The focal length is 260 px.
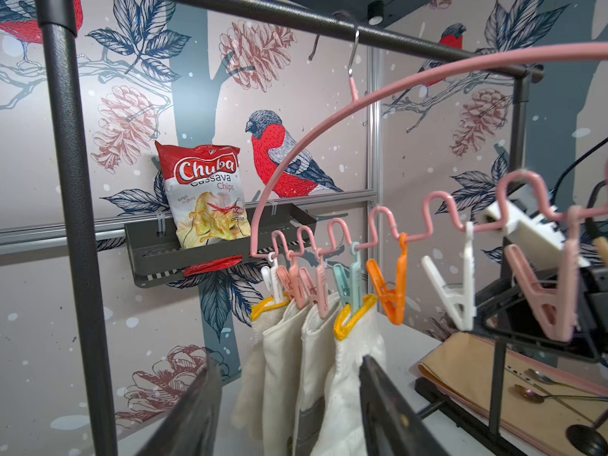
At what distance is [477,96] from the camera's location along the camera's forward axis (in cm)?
70.5

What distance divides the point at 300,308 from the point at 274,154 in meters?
0.520

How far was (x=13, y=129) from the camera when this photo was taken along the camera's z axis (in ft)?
1.313

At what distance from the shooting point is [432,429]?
21.20 inches

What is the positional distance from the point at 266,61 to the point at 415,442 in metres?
0.793

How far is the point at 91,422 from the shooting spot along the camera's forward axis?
17.9cm

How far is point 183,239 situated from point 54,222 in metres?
0.221

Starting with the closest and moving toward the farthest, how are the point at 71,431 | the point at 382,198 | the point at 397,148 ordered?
1. the point at 71,431
2. the point at 397,148
3. the point at 382,198

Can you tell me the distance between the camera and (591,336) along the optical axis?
20.7 cm

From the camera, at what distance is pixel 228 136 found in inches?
25.51

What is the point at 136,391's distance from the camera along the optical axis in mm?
567

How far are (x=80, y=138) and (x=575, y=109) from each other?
85.7 centimetres

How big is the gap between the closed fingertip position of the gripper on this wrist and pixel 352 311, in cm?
18.0

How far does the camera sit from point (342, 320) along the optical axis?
0.256 metres

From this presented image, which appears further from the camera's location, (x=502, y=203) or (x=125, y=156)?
(x=125, y=156)

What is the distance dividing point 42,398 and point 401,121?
1.124 metres

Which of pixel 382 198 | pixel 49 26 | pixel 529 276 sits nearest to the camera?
pixel 49 26

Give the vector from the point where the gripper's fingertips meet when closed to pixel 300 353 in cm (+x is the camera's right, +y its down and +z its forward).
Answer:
(0.1, 9.2, 21.4)

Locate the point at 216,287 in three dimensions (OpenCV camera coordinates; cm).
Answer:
(-23.7, 14.8, 67.9)

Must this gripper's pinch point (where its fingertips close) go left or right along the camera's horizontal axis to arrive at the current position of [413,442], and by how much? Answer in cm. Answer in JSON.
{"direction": "right", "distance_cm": 3.2}

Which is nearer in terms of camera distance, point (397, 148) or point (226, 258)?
point (226, 258)

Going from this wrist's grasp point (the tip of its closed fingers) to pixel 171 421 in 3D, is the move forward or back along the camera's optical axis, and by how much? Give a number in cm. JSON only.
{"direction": "back", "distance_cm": 3.1}

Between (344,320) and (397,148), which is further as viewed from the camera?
(397,148)

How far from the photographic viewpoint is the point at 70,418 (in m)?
0.495

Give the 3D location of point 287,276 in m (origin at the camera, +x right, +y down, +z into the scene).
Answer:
(-0.023, 0.059, 0.337)

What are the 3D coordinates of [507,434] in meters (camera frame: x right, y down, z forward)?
(0.388, 0.370, 0.525)

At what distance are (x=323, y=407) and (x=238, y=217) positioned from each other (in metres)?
0.377
